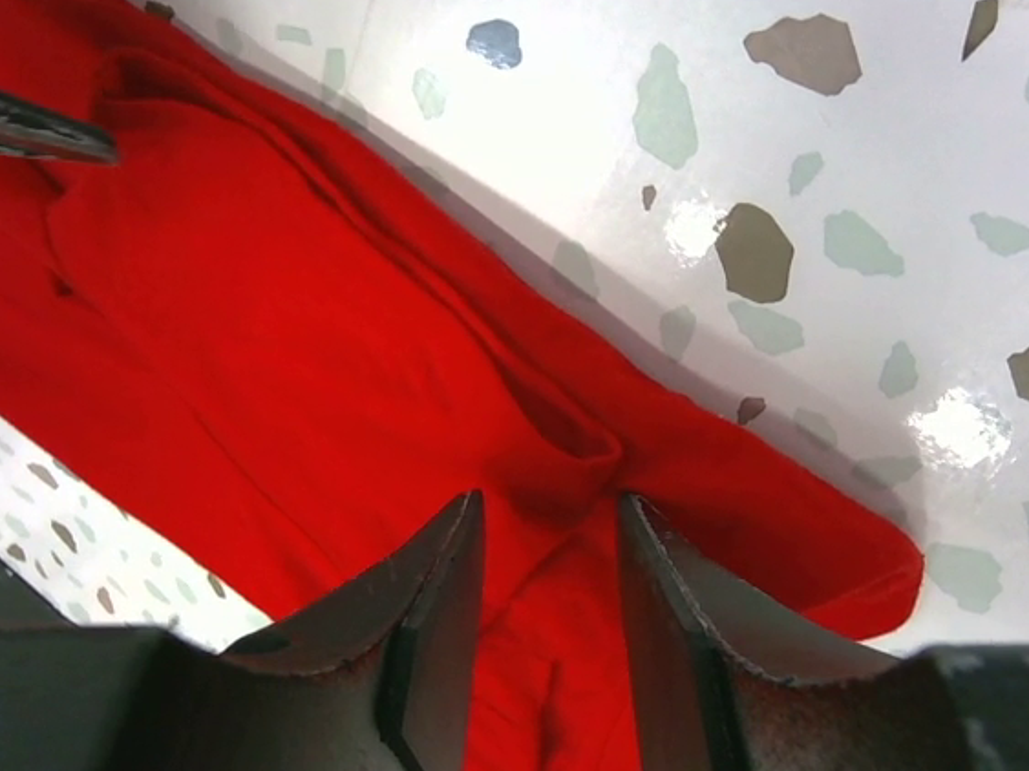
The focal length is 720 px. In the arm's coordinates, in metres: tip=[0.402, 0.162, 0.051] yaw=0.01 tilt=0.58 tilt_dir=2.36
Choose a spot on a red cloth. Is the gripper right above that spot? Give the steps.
Red cloth: pixel (282, 357)
Spot straight below the gripper: (564, 490)
Error right in the picture ≈ -0.089 m
Error up in the picture ≈ 0.012 m
Picture right, in the arm's axes = (cos(yaw), sin(yaw)) = (cos(0.01), sin(0.01)) = (1.000, 0.010)
Picture up, in the arm's axes = (-sin(yaw), cos(yaw)) = (-0.010, 1.000)
Move = error right * picture right + error up * picture up = -0.089 * (1.000, 0.010) + 0.012 * (-0.010, 1.000) = (-0.089, 0.011) m
Goal = tip + move = (0.402, 0.162) + (-0.089, 0.011) = (0.313, 0.173) m
Length of the move = sqrt((-0.089)^2 + 0.011^2) = 0.090 m
Lined up (within 0.02 m)? 0.090 >= 0.02, so no
